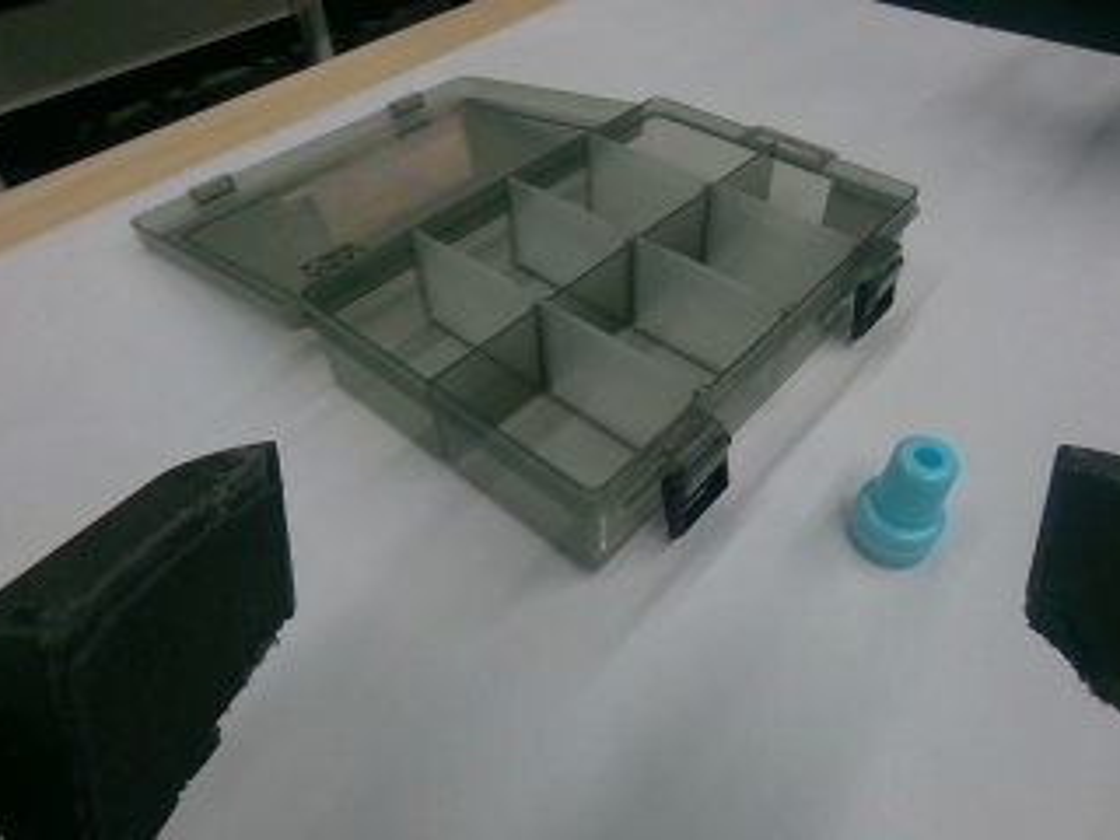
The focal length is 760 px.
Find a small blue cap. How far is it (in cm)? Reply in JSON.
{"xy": [897, 516], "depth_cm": 21.8}
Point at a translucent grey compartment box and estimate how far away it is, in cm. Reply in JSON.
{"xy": [638, 323], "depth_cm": 29.3}
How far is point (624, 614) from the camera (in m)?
0.219
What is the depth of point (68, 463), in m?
0.254
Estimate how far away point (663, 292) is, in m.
0.276
